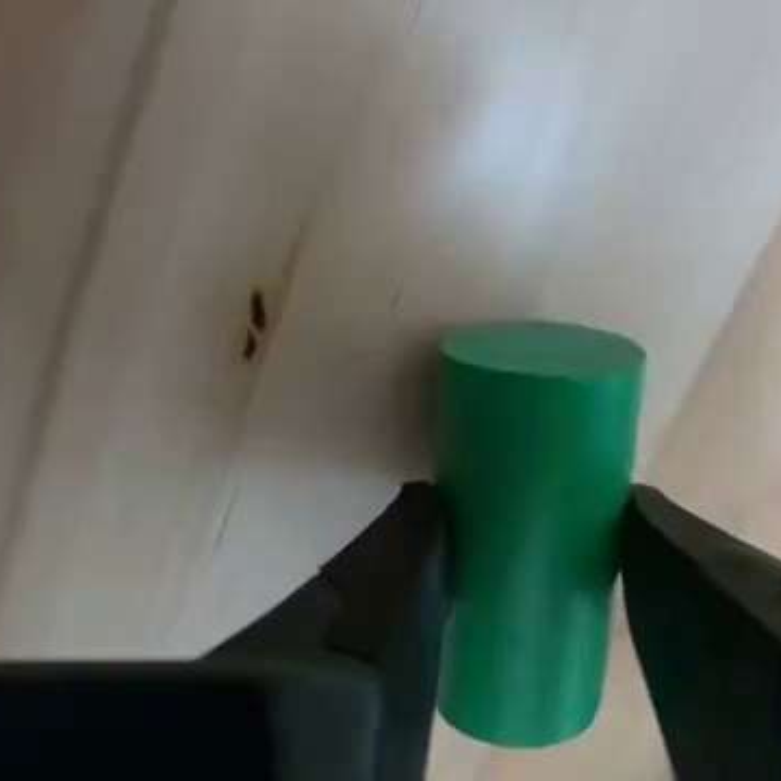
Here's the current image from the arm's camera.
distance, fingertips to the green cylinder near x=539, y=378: 3.0 cm
